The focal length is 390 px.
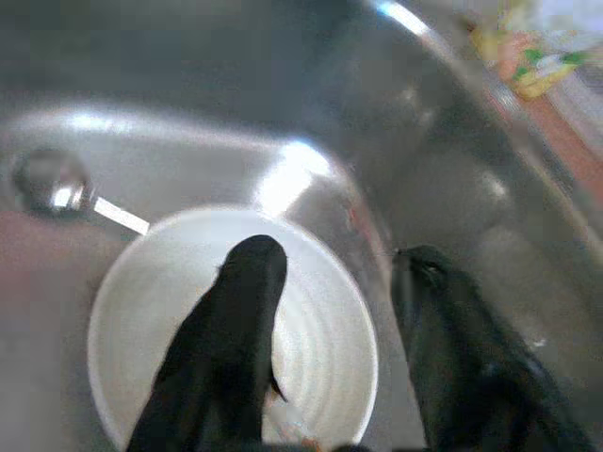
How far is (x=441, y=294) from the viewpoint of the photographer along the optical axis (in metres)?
0.076

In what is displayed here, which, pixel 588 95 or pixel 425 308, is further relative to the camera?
pixel 588 95

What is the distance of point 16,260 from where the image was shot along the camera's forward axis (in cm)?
20.1

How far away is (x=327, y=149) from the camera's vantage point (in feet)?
1.097

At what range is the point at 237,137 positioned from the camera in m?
0.300

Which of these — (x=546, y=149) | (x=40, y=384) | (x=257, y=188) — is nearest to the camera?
(x=40, y=384)

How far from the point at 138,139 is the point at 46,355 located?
0.145 m

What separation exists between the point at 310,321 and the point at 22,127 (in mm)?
211

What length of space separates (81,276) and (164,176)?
87 mm

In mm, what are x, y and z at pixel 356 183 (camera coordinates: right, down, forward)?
(46, -42, 347)

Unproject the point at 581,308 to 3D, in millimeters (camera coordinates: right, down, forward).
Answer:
(163, 46, 225)

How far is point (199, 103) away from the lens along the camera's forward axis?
26.8 centimetres

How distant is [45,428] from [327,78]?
0.267 metres

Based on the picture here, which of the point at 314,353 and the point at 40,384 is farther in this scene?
the point at 314,353

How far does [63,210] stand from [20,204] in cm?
2.1

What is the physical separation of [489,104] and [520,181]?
5.8 cm

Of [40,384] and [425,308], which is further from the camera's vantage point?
[40,384]

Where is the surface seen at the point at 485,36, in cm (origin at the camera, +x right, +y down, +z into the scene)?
(14.8, -16.0, 31.1)

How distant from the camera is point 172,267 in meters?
0.237

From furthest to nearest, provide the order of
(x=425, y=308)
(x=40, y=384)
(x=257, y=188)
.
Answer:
1. (x=257, y=188)
2. (x=40, y=384)
3. (x=425, y=308)

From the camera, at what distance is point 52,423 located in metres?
0.179

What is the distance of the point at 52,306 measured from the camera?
0.201m

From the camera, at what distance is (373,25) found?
25.8cm
